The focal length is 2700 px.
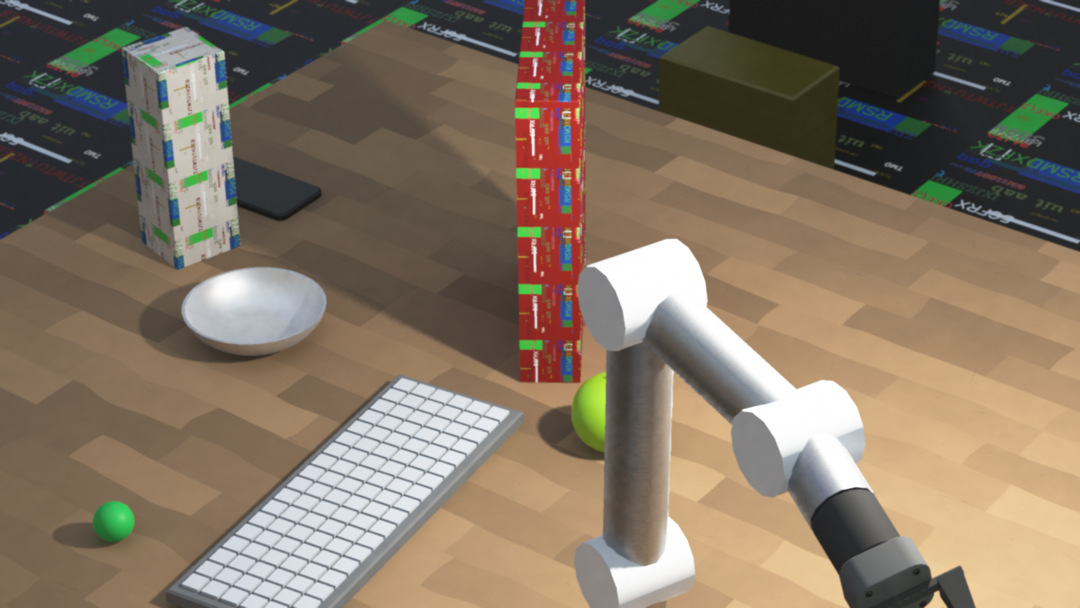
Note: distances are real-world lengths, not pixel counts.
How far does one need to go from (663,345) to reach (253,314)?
774mm

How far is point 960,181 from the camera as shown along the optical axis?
435.5 centimetres

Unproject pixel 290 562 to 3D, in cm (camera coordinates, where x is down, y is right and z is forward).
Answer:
(21.1, -20.4, 220.3)

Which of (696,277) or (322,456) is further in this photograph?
(322,456)

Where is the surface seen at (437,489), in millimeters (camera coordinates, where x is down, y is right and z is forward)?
(158, -87, 2291)

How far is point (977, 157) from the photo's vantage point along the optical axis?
14.513 feet

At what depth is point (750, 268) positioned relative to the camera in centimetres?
261.5

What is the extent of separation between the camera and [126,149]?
448.1cm

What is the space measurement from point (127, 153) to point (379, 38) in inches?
59.54

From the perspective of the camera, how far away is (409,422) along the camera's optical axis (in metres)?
2.375

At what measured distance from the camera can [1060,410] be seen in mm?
2405

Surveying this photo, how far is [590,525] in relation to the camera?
226.9cm

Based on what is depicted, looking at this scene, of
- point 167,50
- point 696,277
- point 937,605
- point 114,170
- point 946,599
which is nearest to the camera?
point 946,599

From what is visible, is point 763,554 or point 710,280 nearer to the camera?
point 763,554

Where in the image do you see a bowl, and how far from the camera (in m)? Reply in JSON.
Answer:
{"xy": [254, 310], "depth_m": 2.553}

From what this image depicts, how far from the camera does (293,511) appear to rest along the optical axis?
7.421 ft

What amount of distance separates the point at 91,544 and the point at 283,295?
0.390 metres

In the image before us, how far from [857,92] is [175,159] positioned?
88.54 inches
